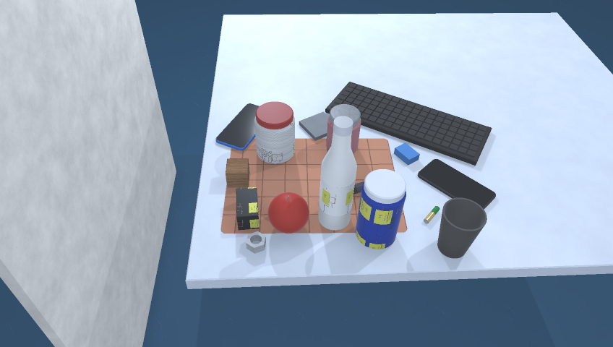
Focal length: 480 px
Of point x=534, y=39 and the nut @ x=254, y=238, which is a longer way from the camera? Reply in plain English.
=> Checking point x=534, y=39 against the nut @ x=254, y=238, the farther from the camera turns out to be point x=534, y=39.
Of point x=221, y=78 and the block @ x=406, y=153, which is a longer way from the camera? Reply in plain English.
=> Checking point x=221, y=78 against the block @ x=406, y=153, the farther from the camera turns out to be point x=221, y=78.
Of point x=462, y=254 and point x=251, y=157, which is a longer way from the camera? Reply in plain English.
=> Checking point x=462, y=254 against point x=251, y=157, the farther from the camera turns out to be point x=251, y=157.
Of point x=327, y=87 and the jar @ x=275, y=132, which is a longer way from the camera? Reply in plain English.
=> Checking point x=327, y=87 against the jar @ x=275, y=132, the farther from the camera turns out to be point x=327, y=87.
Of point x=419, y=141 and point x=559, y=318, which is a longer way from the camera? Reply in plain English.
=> Checking point x=419, y=141 against point x=559, y=318, the farther from the camera turns out to be point x=559, y=318.
